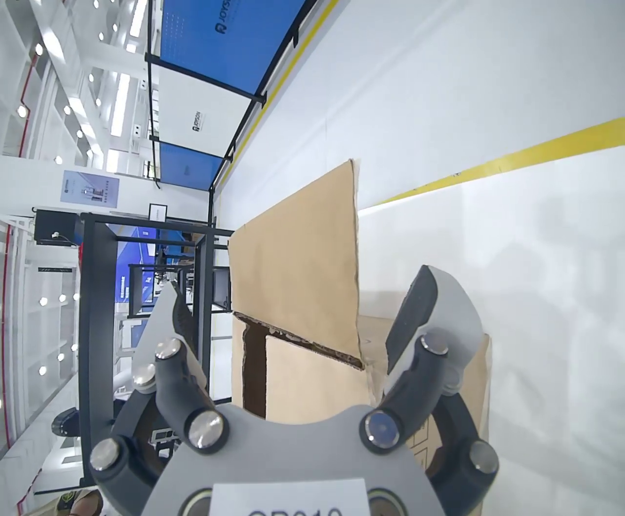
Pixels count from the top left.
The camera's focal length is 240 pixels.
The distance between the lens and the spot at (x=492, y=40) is 0.72m.
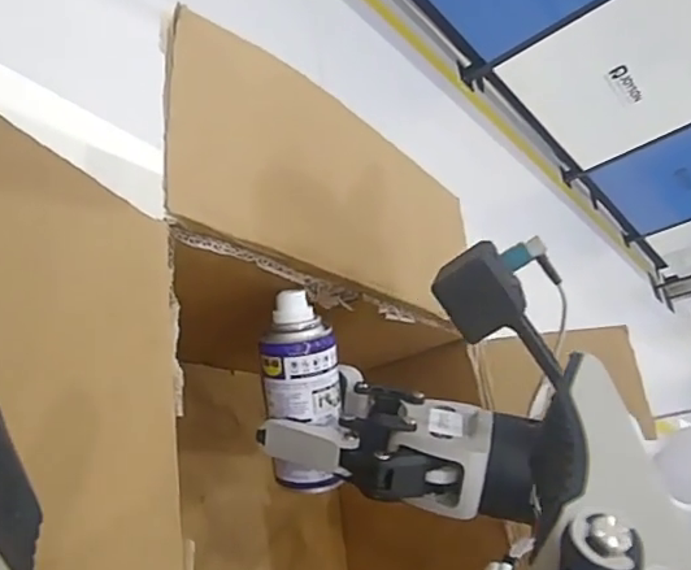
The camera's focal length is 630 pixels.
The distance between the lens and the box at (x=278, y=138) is 0.35m.
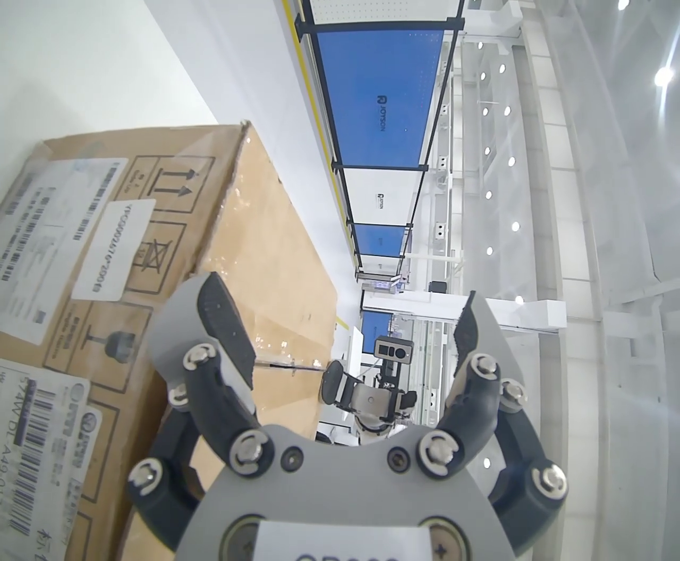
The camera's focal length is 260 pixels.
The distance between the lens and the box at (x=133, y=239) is 0.11m.
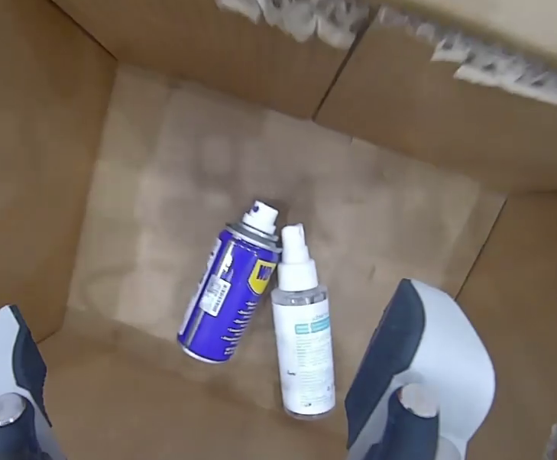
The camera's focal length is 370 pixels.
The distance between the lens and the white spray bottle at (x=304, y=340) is 0.25m.
